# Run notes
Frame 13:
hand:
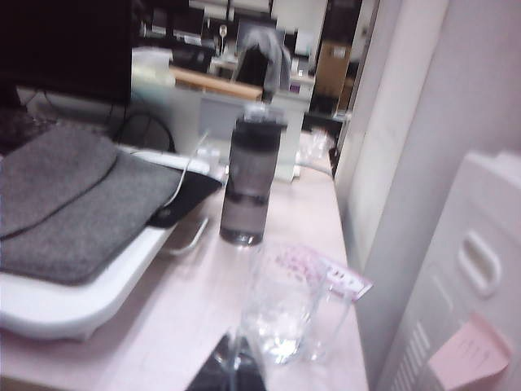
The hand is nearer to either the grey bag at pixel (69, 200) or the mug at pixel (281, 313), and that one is the mug.
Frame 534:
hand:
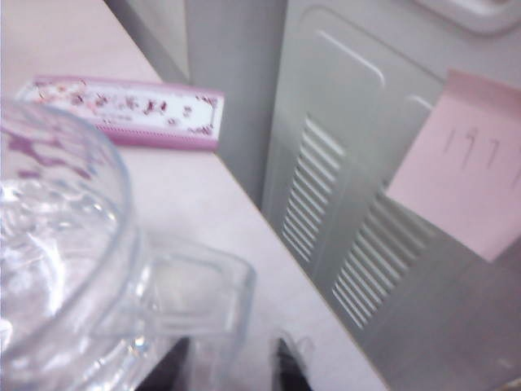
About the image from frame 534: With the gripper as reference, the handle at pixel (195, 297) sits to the left.
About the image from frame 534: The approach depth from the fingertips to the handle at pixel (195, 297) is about 60 millimeters.
